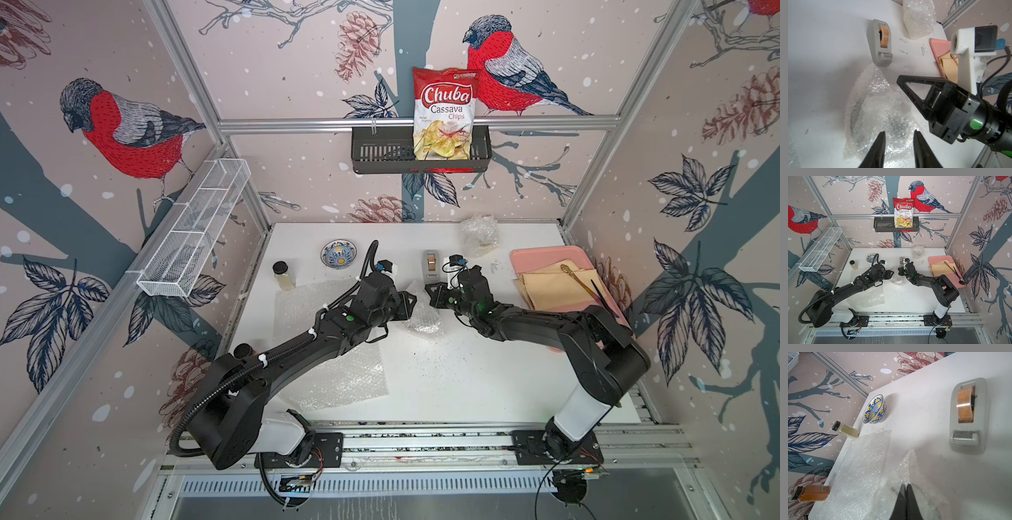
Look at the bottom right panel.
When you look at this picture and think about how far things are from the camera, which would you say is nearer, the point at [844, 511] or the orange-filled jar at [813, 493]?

point at [844, 511]

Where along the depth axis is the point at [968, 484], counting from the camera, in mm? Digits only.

142

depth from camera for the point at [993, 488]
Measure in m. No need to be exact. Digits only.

0.12

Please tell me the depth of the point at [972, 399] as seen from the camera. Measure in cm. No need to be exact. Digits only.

14

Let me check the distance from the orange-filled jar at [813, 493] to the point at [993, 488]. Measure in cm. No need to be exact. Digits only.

57

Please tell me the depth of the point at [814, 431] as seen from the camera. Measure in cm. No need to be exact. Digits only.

53

